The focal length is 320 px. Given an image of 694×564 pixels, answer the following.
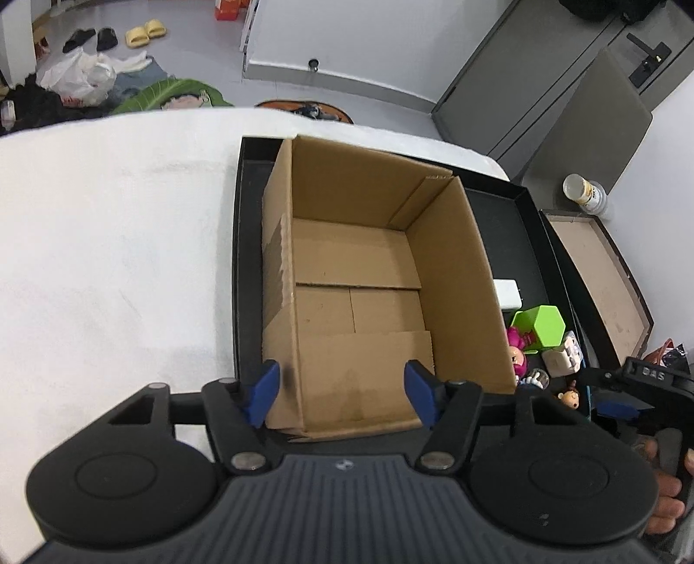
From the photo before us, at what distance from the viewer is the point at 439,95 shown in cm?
133.7

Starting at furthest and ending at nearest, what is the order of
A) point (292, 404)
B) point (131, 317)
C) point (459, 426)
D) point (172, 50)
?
1. point (172, 50)
2. point (131, 317)
3. point (292, 404)
4. point (459, 426)

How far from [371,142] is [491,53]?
1189 mm

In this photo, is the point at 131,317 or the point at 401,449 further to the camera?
the point at 401,449

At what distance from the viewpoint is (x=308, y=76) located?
3.736 ft

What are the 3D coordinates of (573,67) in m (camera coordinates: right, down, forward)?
(0.776, -0.755, 0.680)

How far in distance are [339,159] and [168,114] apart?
244mm

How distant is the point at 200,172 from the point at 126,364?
20.1 cm

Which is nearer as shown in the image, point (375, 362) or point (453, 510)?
point (453, 510)

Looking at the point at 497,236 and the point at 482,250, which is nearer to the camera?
the point at 482,250

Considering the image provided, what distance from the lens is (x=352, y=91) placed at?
49.42 inches

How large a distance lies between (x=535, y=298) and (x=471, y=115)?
116.7 cm

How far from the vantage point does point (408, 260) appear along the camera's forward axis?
0.322 meters

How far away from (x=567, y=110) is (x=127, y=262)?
0.752 m

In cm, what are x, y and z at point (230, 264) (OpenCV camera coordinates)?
(-9.9, -2.3, 26.9)

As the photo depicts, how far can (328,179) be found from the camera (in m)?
0.259

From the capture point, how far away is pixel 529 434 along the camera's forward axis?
0.206 ft

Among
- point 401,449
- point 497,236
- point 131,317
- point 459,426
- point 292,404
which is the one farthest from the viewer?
point 497,236

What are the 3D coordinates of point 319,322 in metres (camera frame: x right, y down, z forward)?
(-0.020, 0.026, 0.268)

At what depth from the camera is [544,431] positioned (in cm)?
6.2

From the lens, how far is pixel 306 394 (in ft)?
0.775

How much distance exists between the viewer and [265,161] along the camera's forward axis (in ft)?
1.079

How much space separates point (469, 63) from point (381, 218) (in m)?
1.386
